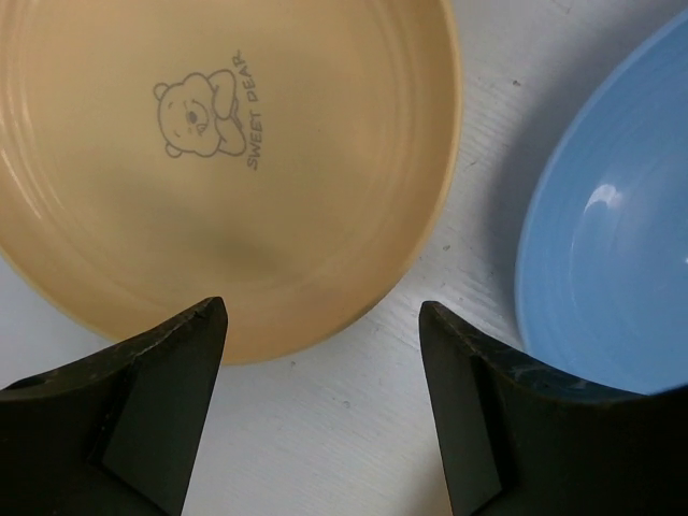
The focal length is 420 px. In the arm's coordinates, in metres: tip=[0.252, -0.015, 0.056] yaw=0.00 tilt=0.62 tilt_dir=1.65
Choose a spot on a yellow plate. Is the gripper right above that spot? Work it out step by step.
Yellow plate: at (252, 153)
Going straight down, the gripper lands at: (328, 282)
Offset right in the picture ≈ -0.032 m
Offset up in the picture ≈ 0.053 m
Picture right, in the arm's axes = (cos(yaw), sin(yaw)) = (cos(0.00), sin(0.00)) = (1.000, 0.000)
Picture up, in the arm's axes = (-sin(yaw), cos(yaw)) = (0.000, 1.000)
Move = offset right * picture right + offset up * picture up = -0.032 * (1.000, 0.000) + 0.053 * (0.000, 1.000) = (-0.032, 0.053) m
Goal = tip + move = (0.252, -0.015) + (-0.032, 0.053) = (0.220, 0.038) m
Length of the move = sqrt((-0.032)^2 + 0.053^2) = 0.062 m
Lined up (within 0.02 m)? 0.062 >= 0.02, so no
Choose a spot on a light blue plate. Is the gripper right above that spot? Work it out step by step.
Light blue plate: at (603, 266)
Going straight down, the gripper lands at: (328, 282)
Offset right in the picture ≈ 0.113 m
Offset up in the picture ≈ 0.008 m
Picture right, in the arm's axes = (cos(yaw), sin(yaw)) = (cos(0.00), sin(0.00)) = (1.000, 0.000)
Picture up, in the arm's axes = (-sin(yaw), cos(yaw)) = (0.000, 1.000)
Move = offset right * picture right + offset up * picture up = 0.113 * (1.000, 0.000) + 0.008 * (0.000, 1.000) = (0.113, 0.008) m
Goal = tip + move = (0.252, -0.015) + (0.113, 0.008) = (0.365, -0.007) m
Length of the move = sqrt(0.113^2 + 0.008^2) = 0.113 m
Lined up (within 0.02 m)? 0.113 >= 0.02, so no
